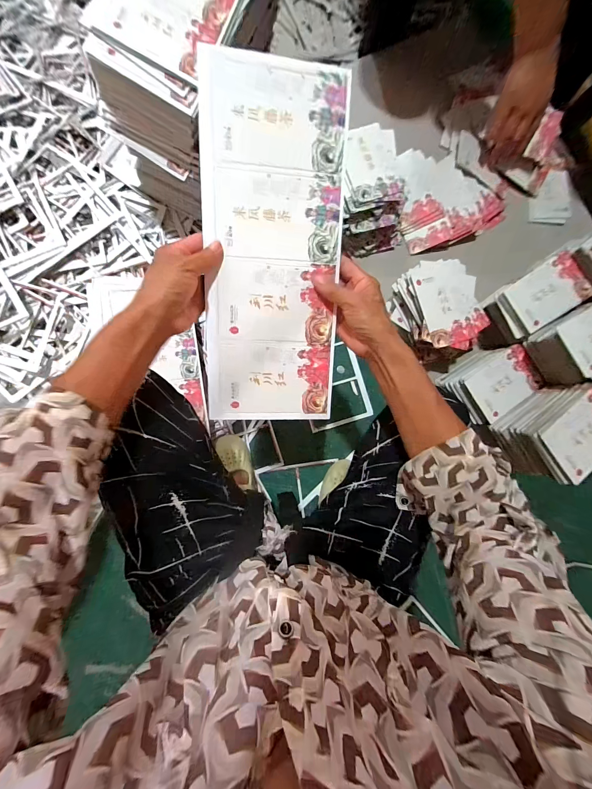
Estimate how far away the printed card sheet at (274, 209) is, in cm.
33.0
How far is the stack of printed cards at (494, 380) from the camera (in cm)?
52.9
